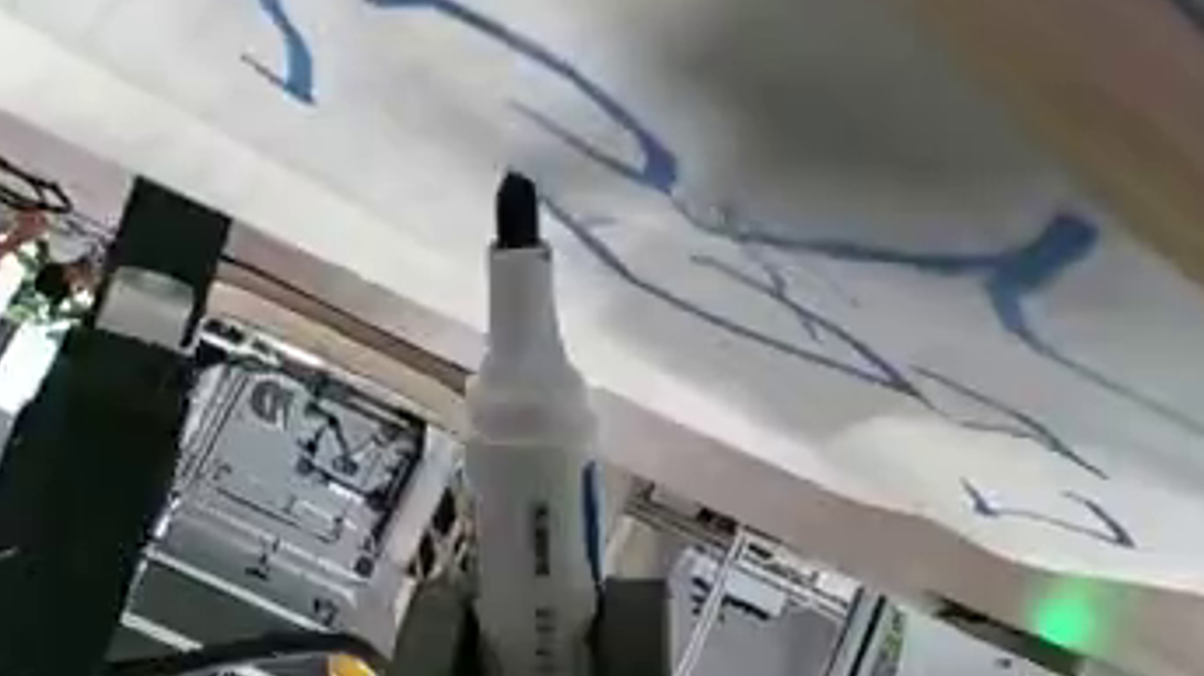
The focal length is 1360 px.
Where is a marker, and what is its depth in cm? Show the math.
Location: (530, 446)
Edges: (476, 584), (595, 581)
Span in pixels = √((595 − 476)² + (584 − 581)²) = 119 px
Actual span ≈ 1.2 cm
Distance = focal length × actual span ÷ span in pixels = 1360 × 1.2 ÷ 119 = 13.7 cm
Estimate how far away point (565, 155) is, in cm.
12.0
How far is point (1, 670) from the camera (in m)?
0.24
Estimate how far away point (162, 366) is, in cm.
26.1
